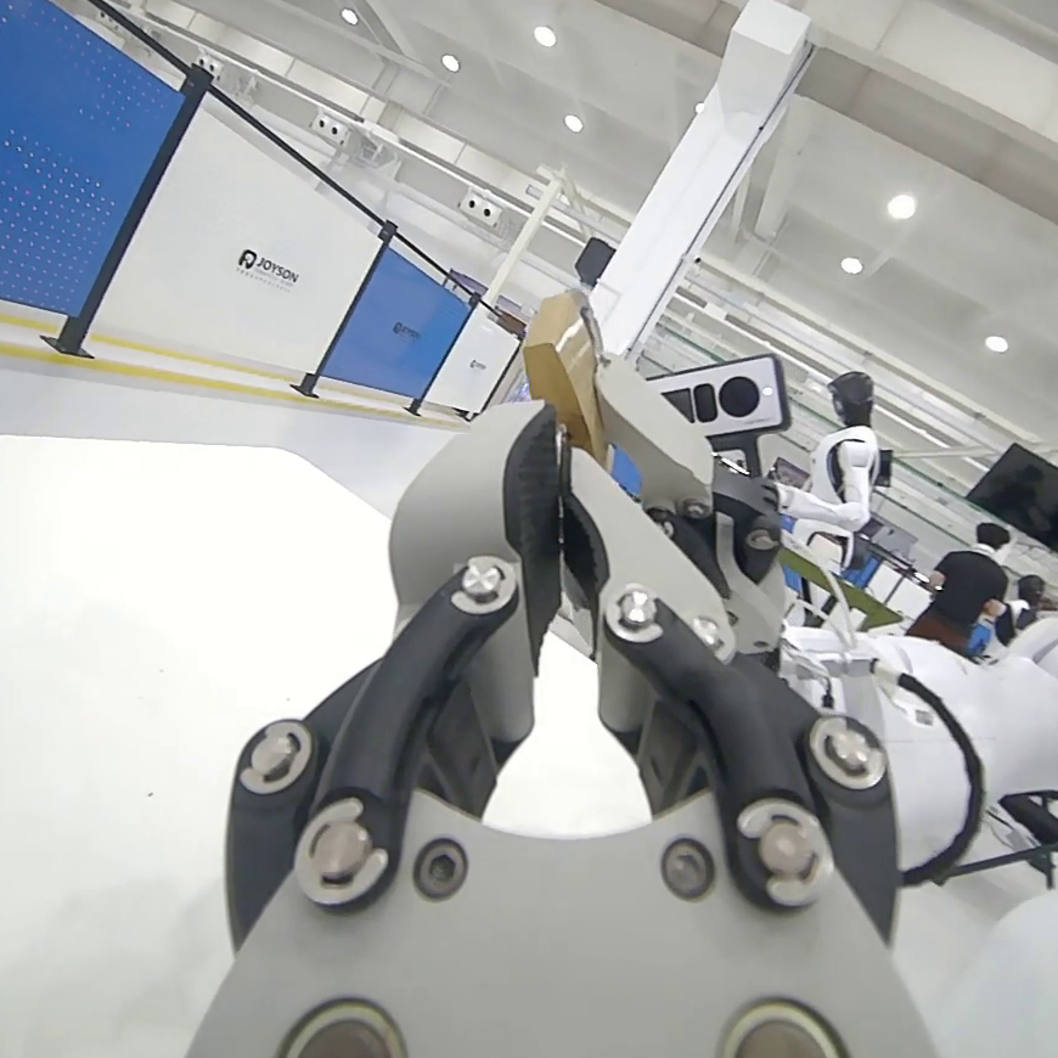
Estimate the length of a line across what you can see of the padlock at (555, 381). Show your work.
Physical size: about 1.8 cm
Endpoints: (527, 384), (595, 377)
Size in the image = sqrt((595 - 527)^2 + (384 - 377)^2) = 68 px
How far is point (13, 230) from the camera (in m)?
1.749
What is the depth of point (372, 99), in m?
5.735
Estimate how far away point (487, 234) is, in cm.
582.9
